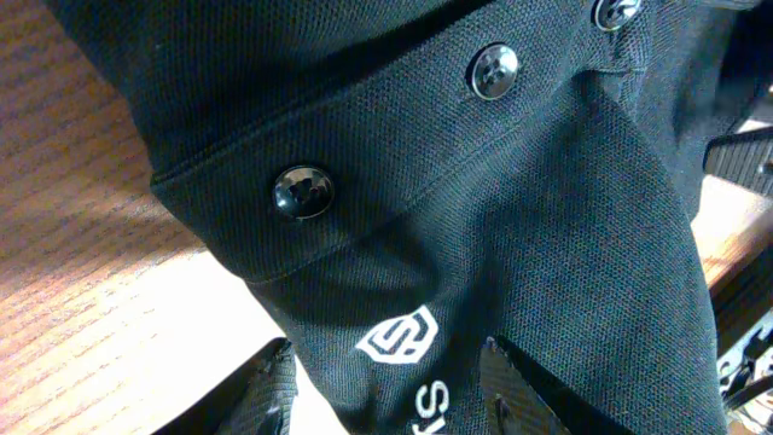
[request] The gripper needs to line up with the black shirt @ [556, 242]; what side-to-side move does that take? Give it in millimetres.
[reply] 45 millimetres right
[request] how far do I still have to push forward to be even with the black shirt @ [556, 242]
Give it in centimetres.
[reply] ~1.9 centimetres
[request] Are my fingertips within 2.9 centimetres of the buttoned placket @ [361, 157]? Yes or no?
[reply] no
